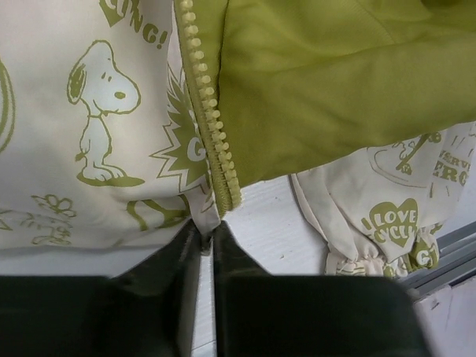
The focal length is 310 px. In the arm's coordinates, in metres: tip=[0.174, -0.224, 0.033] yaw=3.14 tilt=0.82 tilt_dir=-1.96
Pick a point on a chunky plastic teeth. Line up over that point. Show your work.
Chunky plastic teeth: pixel (209, 118)
Where the gripper would land: (207, 226)
Gap right in the image ≈ -0.009 m
Gap up in the image ≈ 0.049 m
Image right, in the arm's axes = (cos(yaw), sin(yaw)) = (cos(3.14), sin(3.14)) = (-1.000, 0.002)
Image up, in the arm's axes = (-sin(yaw), cos(yaw)) = (-0.002, -1.000)
Move = gap right · image right + gap up · image up = -0.009 · (-1.000, 0.002) + 0.049 · (-0.002, -1.000) = (0.009, -0.049) m
Target = tip + move = (0.174, -0.224) + (0.009, -0.049) = (0.183, -0.273) m
Length of the move = √(0.009² + (-0.049)²) = 0.050 m
Lined up to begin with (within 0.02 m)? 0.050 ≥ 0.02, so no
